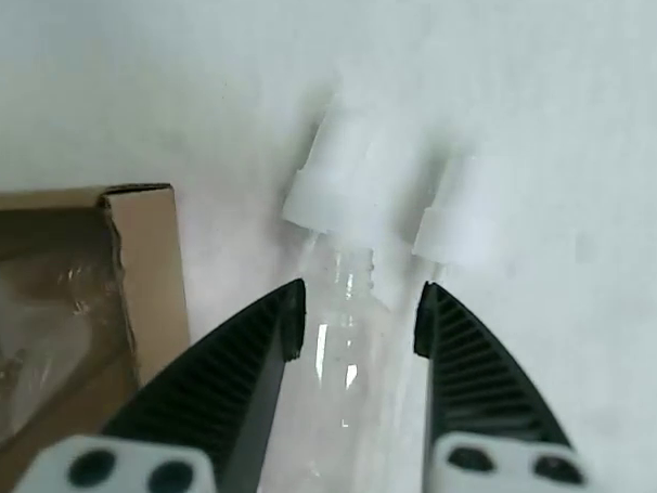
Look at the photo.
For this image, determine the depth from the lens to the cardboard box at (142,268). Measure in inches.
5.9 inches
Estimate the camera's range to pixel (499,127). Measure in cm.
19.6 centimetres
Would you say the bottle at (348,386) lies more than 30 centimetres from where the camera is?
no
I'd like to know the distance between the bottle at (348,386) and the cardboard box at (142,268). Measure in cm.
9.8 centimetres
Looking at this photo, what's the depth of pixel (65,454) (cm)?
7.5 centimetres
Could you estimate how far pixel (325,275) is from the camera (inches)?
7.8 inches
